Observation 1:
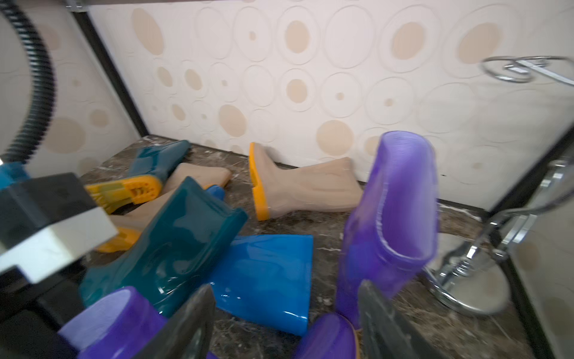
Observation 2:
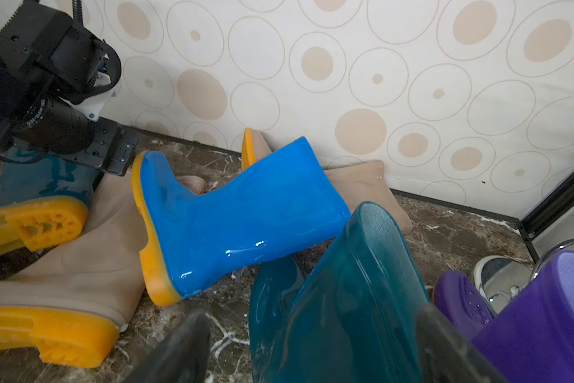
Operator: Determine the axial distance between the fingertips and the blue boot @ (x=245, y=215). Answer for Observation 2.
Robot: Around 252 millimeters forward.
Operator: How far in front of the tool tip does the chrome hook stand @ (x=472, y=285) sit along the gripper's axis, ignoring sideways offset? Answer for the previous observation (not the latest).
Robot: That'd be 178 millimeters.
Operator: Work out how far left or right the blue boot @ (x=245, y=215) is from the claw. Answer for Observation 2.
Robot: Should be 97 millimeters left.
